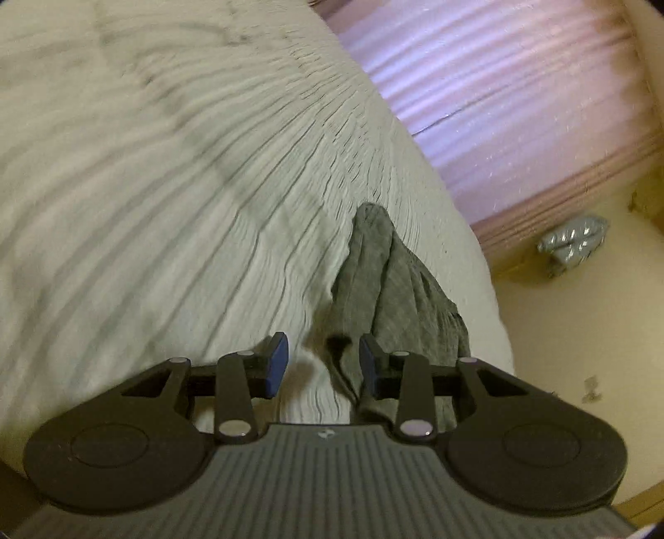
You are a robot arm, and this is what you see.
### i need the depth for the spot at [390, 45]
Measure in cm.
145.3 centimetres

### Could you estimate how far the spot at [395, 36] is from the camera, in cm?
141.1 centimetres

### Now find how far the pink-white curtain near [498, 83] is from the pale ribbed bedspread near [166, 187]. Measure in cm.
203.9 centimetres

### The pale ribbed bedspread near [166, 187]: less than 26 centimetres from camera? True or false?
true

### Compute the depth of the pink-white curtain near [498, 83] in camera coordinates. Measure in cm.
145.4 centimetres

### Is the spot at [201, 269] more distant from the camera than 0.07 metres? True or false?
true

